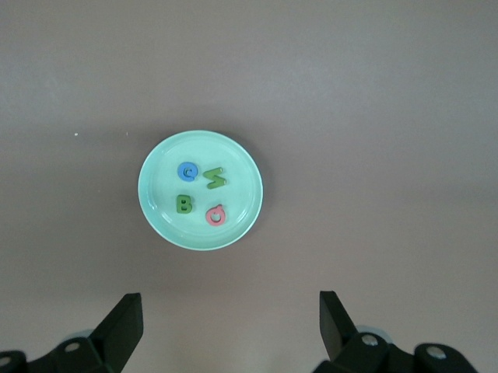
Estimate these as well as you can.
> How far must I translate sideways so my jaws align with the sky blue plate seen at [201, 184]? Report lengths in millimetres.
68 millimetres to the left
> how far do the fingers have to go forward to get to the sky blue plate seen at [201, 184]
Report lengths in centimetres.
33.7 centimetres
